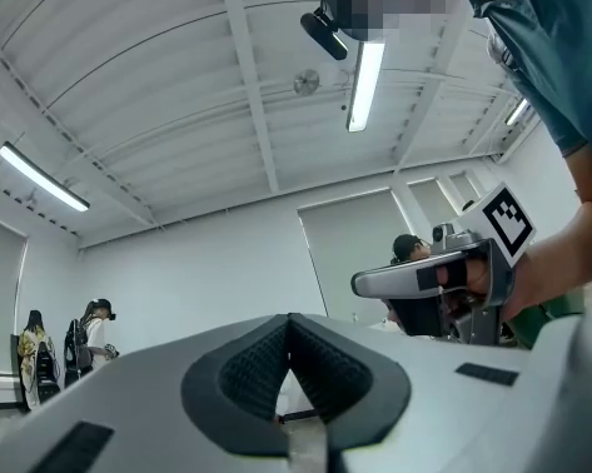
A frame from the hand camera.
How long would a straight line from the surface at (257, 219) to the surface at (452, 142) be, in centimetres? 349.9 cm
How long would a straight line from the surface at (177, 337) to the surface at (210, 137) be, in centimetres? 234.4 cm
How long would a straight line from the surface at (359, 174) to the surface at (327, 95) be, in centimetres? 124.2 cm
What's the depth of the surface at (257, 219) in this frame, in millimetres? 2487 mm
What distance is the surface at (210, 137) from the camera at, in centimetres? 158.3 cm
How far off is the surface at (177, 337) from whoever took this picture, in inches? 76.3 in
